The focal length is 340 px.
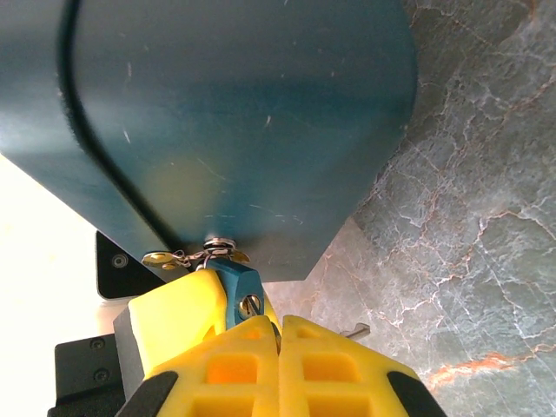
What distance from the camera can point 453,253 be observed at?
0.424 ft

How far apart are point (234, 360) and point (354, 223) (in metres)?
0.135

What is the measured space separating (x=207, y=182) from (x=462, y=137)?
0.089 m

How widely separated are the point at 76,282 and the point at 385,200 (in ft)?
2.214

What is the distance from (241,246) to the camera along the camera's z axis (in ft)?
0.402

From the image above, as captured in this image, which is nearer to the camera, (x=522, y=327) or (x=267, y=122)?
(x=267, y=122)

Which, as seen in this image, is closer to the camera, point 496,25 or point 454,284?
point 496,25

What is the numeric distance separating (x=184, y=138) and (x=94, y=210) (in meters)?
0.039

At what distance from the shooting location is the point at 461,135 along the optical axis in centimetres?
11.5

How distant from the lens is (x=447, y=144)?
0.122 m

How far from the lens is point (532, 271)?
10.1 centimetres

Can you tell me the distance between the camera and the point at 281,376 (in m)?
0.062

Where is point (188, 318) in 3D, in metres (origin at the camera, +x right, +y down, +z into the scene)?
(-0.030, 0.036, 0.109)

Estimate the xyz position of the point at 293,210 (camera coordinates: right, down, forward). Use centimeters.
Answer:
(0.3, 0.1, 9.7)

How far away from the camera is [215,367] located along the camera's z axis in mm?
70

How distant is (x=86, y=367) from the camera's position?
14.9cm

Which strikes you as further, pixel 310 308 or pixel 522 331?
pixel 310 308

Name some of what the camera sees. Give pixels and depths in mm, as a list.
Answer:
- padlock (241, 285): 109 mm
- key (255, 307): 111 mm
